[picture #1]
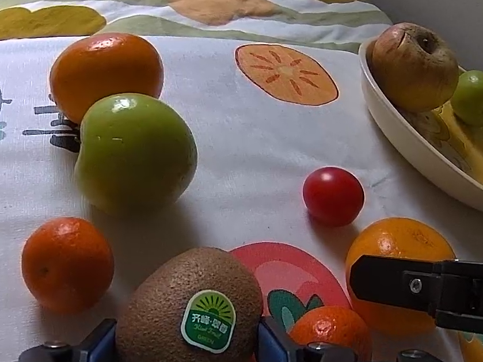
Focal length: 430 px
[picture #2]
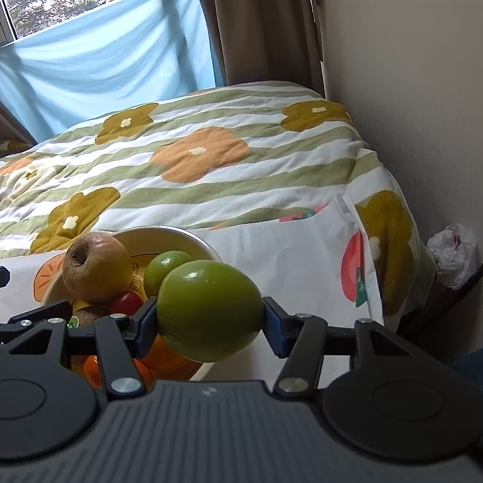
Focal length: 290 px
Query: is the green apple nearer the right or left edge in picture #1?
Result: left
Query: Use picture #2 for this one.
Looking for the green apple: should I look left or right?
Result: left
